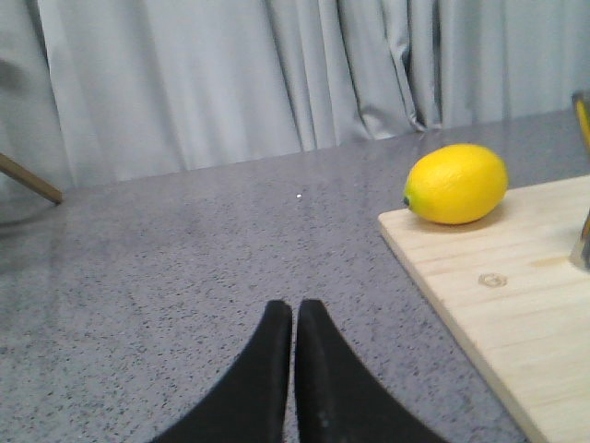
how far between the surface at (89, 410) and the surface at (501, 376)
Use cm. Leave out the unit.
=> 23.6
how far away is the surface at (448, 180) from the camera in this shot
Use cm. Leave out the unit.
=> 35.5
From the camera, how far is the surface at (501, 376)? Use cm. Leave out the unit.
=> 22.8
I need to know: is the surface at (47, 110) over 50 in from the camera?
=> nope
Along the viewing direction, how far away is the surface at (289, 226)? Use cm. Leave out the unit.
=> 48.4
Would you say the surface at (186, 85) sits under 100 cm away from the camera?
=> yep
